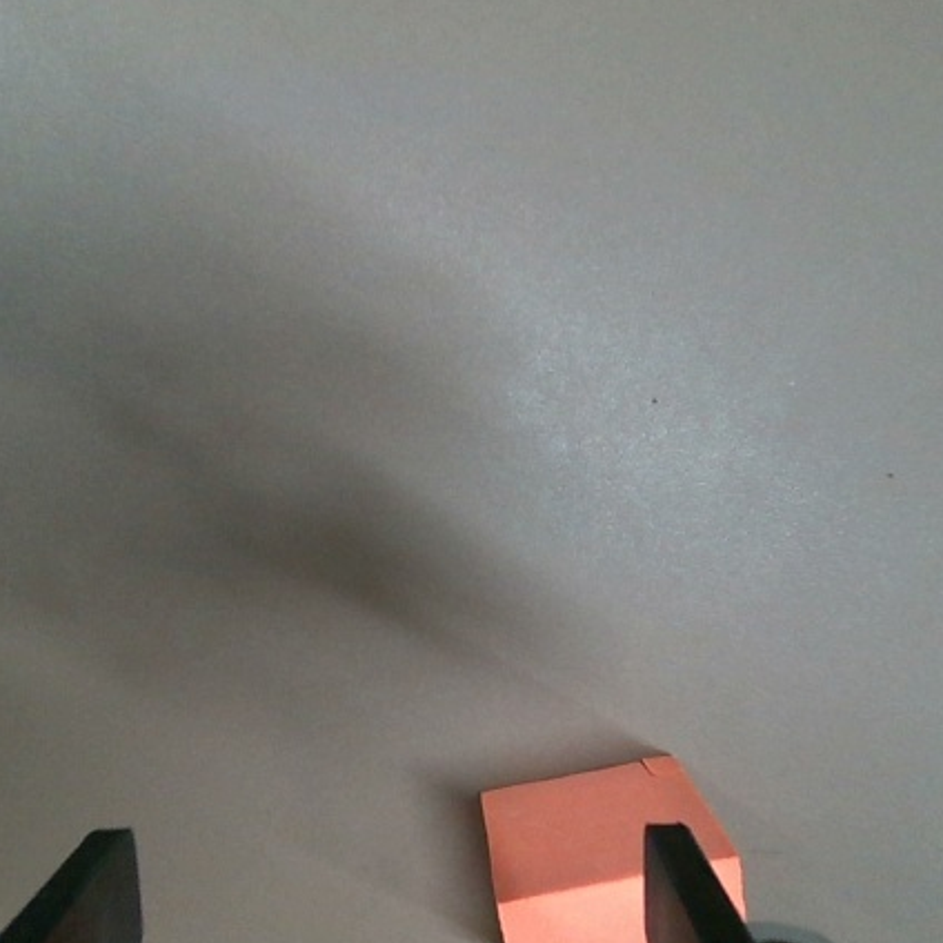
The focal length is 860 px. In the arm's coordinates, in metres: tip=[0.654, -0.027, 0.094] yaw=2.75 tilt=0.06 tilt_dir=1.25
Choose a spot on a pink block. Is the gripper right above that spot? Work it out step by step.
Pink block: at (566, 835)
Where the gripper would land: (408, 664)
Error right in the picture ≈ 0.043 m
Error up in the picture ≈ -0.039 m
Picture right, in the arm's axes = (cos(yaw), sin(yaw)) = (cos(2.75), sin(2.75)) = (-0.924, 0.382)
Picture up, in the arm's axes = (-sin(yaw), cos(yaw)) = (-0.382, -0.924)
Move = error right × picture right + error up × picture up = 0.043 × (-0.924, 0.382) + (-0.039) × (-0.382, -0.924) = (-0.025, 0.052) m
Goal = tip + move = (0.654, -0.027) + (-0.025, 0.052) = (0.629, 0.025) m
Length of the move = √((-0.025)² + 0.052²) = 0.058 m
Lined up (within 0.02 m)? 0.058 ≥ 0.02, so no
